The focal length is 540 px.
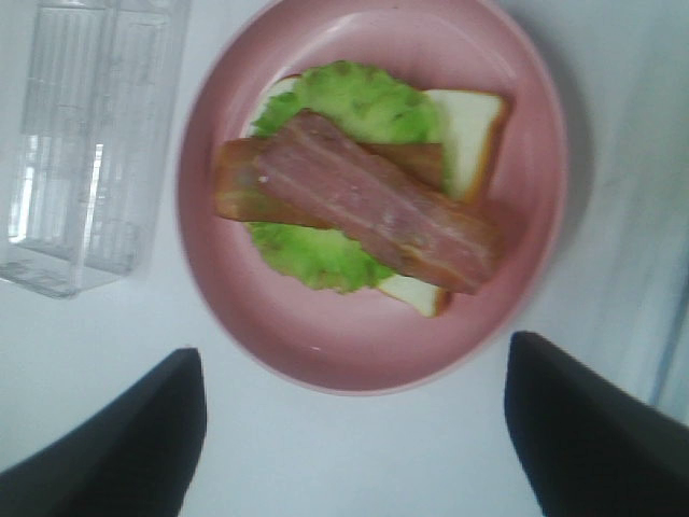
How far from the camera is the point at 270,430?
1.056ft

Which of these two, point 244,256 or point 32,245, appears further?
point 32,245

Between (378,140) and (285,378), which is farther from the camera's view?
(285,378)

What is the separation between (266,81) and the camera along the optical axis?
0.981 ft

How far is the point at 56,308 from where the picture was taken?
0.39 m

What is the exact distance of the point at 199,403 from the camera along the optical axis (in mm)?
115

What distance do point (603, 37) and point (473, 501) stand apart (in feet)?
0.77

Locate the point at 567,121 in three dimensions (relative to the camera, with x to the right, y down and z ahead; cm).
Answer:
(10.4, -5.5, 25.3)

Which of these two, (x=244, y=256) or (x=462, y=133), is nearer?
(x=462, y=133)

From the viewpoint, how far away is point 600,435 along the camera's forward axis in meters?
0.08

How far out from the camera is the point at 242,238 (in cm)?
31.3

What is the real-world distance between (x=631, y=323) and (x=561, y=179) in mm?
78

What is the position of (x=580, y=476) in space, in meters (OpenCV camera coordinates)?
(0.038, 0.038, 0.088)

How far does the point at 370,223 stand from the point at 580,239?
9.8 centimetres

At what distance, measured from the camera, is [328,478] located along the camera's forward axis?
308mm

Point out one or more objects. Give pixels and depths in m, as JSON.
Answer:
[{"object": "sandwich", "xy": [366, 193], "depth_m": 0.255}, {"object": "plate", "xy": [323, 355], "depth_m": 0.291}]

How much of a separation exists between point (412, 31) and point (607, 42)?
89 millimetres

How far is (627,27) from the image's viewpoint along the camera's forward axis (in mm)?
242
